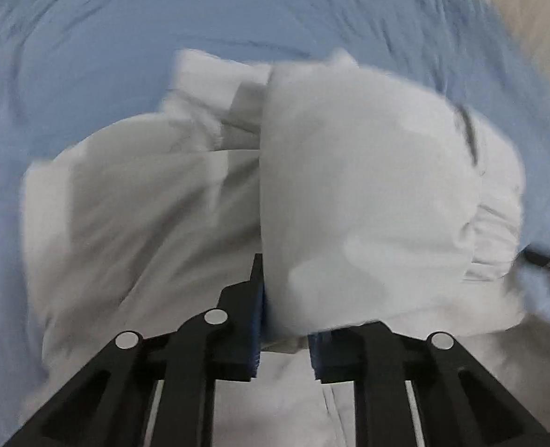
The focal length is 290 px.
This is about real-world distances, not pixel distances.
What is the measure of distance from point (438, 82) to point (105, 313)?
2.126 ft

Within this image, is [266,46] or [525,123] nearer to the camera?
[266,46]

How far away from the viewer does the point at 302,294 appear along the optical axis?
82mm

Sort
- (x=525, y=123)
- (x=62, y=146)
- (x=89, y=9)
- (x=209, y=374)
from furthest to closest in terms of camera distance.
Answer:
1. (x=525, y=123)
2. (x=89, y=9)
3. (x=62, y=146)
4. (x=209, y=374)

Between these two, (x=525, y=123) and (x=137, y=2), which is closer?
(x=137, y=2)

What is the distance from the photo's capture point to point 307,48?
410 mm

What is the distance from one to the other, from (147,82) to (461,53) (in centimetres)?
85.4

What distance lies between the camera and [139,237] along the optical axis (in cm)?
17.1

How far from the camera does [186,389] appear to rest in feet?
0.179

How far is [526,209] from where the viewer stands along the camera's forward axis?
40.9cm

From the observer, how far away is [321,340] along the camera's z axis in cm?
7.8

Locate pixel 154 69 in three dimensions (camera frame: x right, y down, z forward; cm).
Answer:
(-16.1, -19.8, 32.0)

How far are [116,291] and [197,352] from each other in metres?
0.129

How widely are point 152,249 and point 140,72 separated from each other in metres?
0.272

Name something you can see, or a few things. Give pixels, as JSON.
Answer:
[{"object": "white jacket", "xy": [351, 198]}]

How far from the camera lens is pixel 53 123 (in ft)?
0.829

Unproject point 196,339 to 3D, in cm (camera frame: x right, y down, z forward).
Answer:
(-2.1, 3.1, 7.1)

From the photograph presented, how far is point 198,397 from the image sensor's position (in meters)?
0.053
